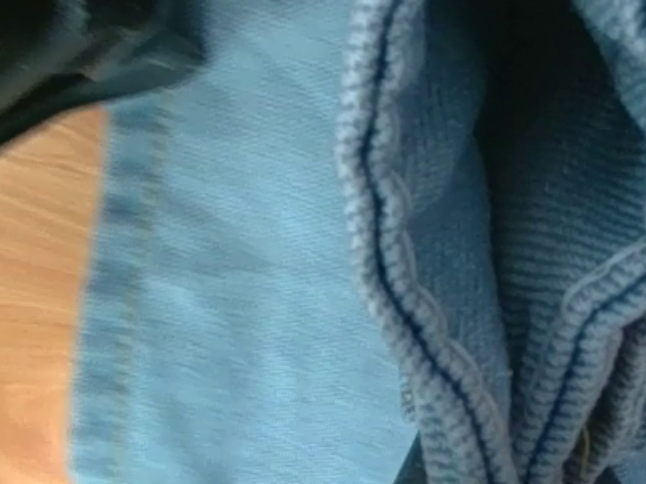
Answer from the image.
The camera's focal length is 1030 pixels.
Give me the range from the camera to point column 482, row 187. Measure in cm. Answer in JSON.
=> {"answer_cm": 8.9}
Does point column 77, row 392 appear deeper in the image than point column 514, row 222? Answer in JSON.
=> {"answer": true}
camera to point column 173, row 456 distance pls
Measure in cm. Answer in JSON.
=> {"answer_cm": 27.8}
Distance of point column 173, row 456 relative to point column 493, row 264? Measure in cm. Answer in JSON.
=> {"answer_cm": 20.6}
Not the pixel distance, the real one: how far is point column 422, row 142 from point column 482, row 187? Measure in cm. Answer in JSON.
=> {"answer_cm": 1.2}
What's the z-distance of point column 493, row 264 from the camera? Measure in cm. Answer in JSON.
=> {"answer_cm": 8.6}
